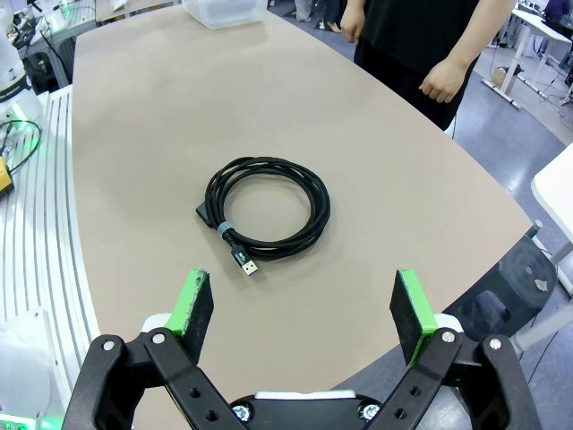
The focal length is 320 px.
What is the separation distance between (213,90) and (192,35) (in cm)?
32.4

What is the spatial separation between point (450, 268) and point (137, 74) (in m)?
0.69

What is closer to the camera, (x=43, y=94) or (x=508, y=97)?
(x=43, y=94)

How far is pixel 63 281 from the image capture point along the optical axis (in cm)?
46.9

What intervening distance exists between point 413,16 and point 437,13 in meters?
0.07

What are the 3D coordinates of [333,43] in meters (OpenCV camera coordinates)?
(0.440, -1.737, 2.751)

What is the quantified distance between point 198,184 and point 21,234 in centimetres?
45.8

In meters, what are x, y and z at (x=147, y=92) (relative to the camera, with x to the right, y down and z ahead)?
(-0.273, -0.255, 0.551)

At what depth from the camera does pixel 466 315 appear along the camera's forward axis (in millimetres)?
1153

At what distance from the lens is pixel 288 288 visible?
0.34 metres

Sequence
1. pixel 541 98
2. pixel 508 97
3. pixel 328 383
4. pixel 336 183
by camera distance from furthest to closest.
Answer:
pixel 541 98, pixel 508 97, pixel 336 183, pixel 328 383

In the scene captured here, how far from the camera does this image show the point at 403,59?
2.567 ft

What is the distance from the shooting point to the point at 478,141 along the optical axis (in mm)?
1998

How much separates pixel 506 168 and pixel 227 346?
2.26 meters

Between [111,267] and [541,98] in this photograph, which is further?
[541,98]

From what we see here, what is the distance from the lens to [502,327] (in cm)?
97.2

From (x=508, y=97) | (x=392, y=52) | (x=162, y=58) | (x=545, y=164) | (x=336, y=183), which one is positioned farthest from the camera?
(x=508, y=97)

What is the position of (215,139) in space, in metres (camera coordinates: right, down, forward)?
(-0.110, -0.129, 0.472)

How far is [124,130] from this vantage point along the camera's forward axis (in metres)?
0.48

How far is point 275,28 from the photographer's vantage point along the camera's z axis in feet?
2.49

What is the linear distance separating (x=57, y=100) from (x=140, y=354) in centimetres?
109.9

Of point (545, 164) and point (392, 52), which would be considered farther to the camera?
point (545, 164)

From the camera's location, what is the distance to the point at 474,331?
111.4 centimetres
